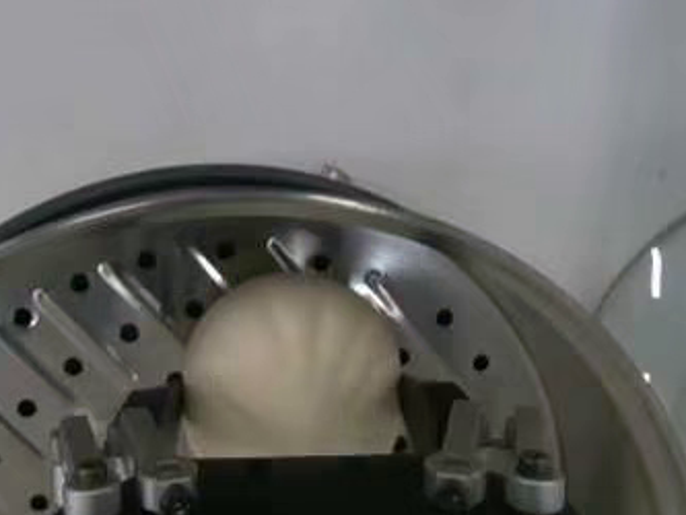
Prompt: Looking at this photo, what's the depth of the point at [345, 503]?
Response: 15.4 cm

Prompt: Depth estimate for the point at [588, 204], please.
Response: 44.5 cm

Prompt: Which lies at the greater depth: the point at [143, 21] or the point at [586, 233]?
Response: the point at [586, 233]

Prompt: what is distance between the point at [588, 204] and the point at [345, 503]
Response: 34.1 cm

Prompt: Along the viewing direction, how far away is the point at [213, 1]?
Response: 36.3 cm

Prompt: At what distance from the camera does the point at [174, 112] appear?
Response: 36.9 cm

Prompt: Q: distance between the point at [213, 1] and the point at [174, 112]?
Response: 6.4 cm

